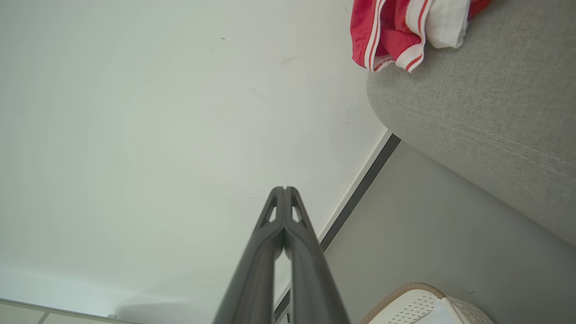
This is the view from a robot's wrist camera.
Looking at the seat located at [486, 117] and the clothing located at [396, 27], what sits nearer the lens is the seat.
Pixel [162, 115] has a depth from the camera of 0.593 meters.
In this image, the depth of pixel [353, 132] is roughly 0.673 meters.
